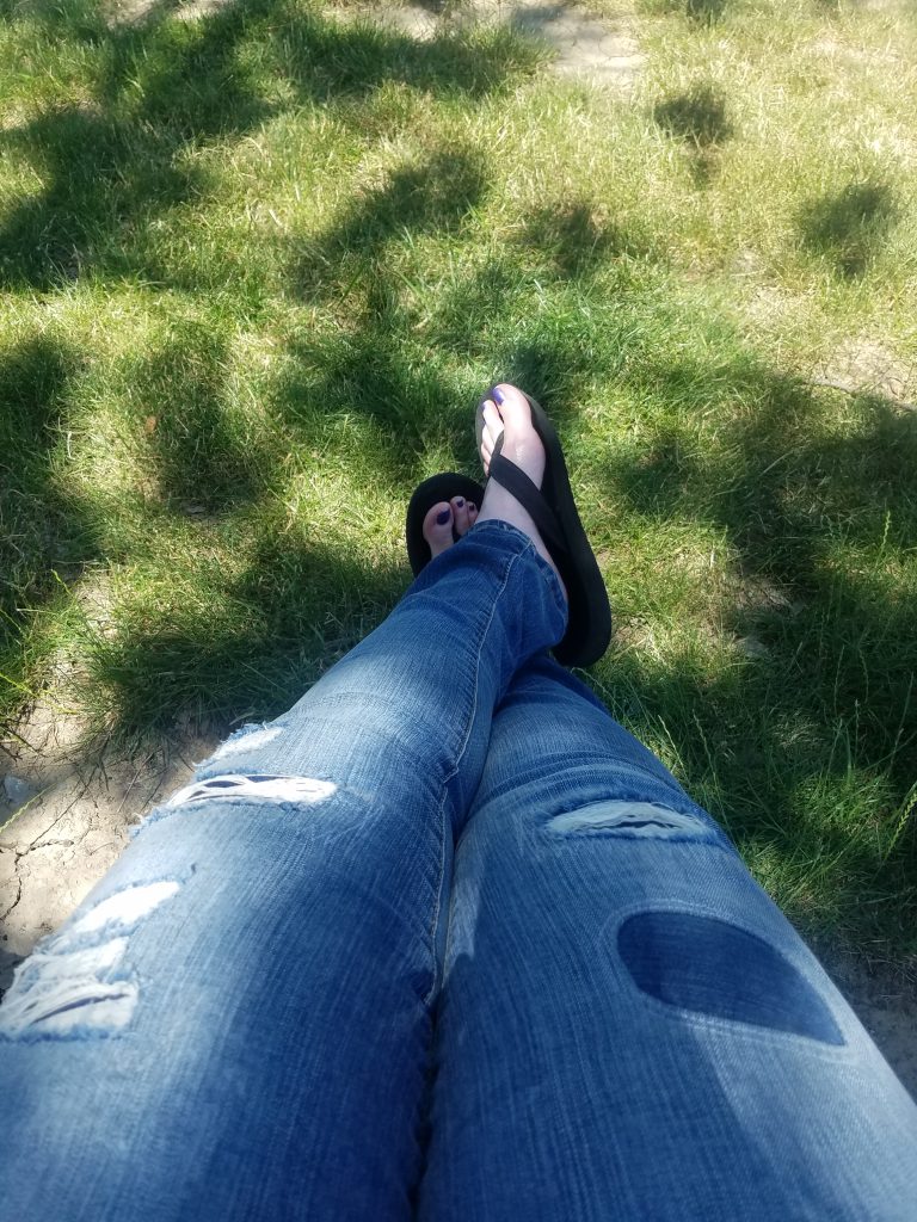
Q: Estimate the distance between the camera and the black flip flop at (560, 538).
A: Approx. 83.5 centimeters.
